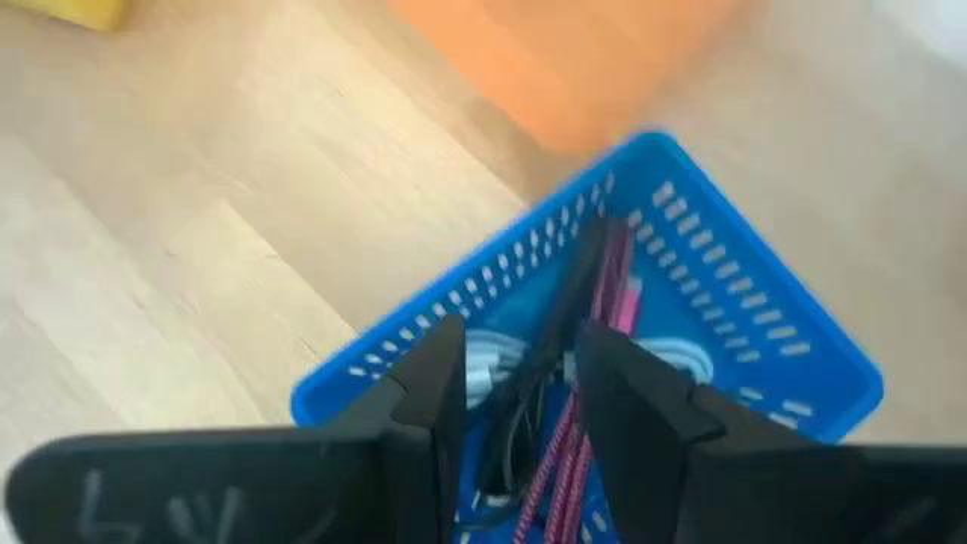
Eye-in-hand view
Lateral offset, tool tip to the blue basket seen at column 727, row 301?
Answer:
Right by 8.2 cm
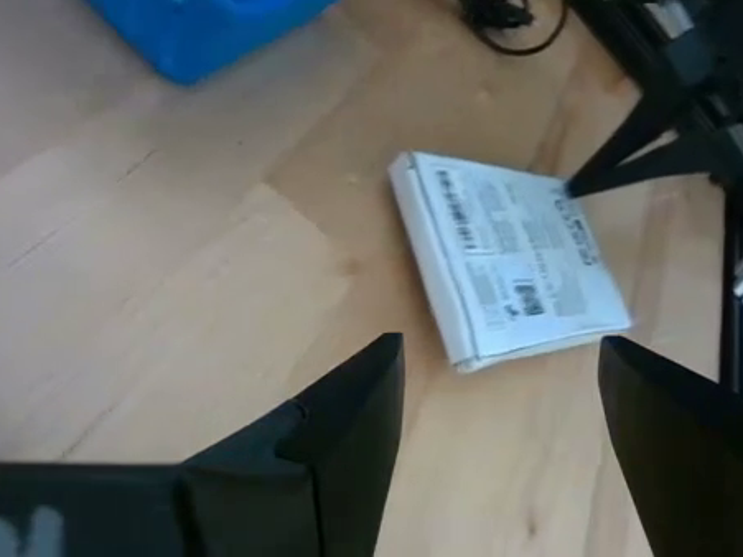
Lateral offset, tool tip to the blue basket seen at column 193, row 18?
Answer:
Left by 7.9 cm
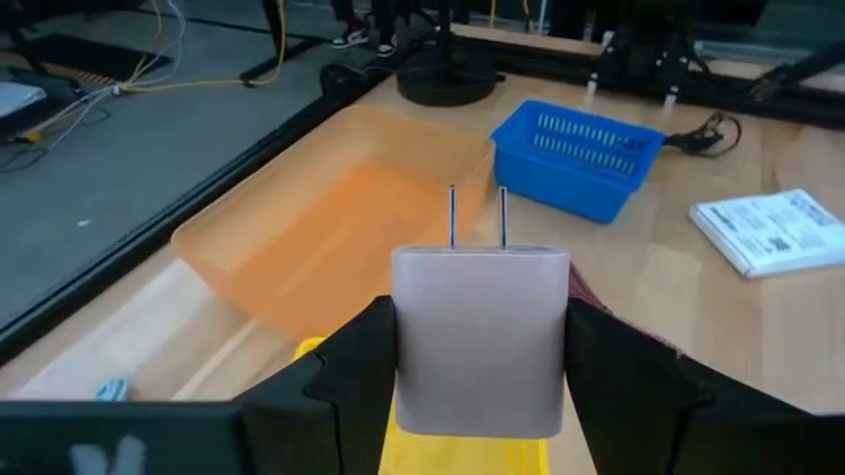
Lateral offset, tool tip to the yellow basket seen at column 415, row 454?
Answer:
Left by 1.8 cm
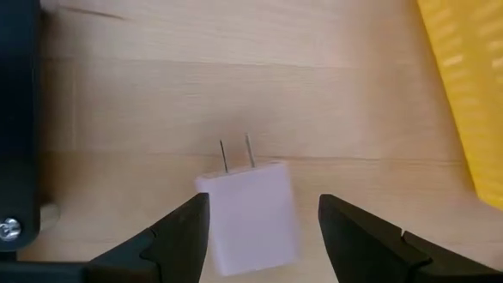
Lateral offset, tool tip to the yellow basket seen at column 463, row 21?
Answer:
Right by 9.2 cm
